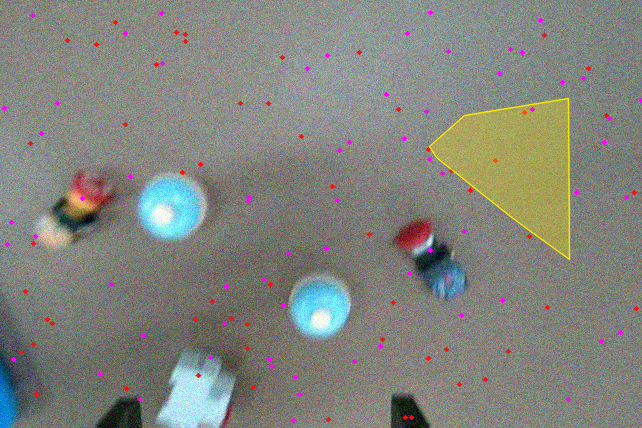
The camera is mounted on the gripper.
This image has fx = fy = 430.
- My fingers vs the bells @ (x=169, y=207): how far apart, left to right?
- 0.101 m to the left, approximately.
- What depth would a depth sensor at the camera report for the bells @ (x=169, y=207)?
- 0.389 m or so.
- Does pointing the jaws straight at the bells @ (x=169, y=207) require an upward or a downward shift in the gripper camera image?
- Should be up.
